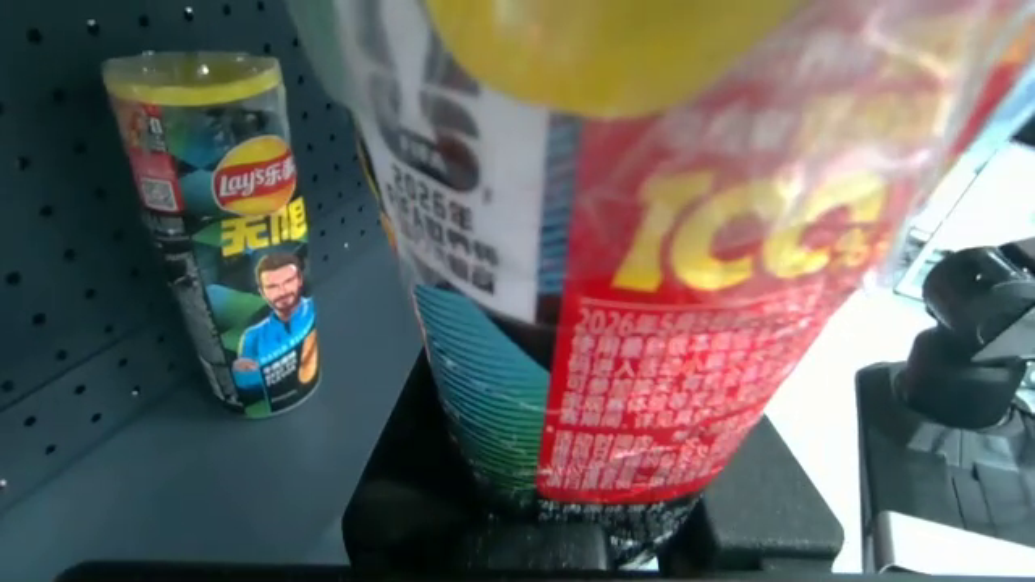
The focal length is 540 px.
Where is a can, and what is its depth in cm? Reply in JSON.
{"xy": [199, 105], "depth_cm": 22.6}
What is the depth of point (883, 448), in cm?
49.2
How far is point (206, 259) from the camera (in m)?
0.27
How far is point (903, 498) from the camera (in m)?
0.45
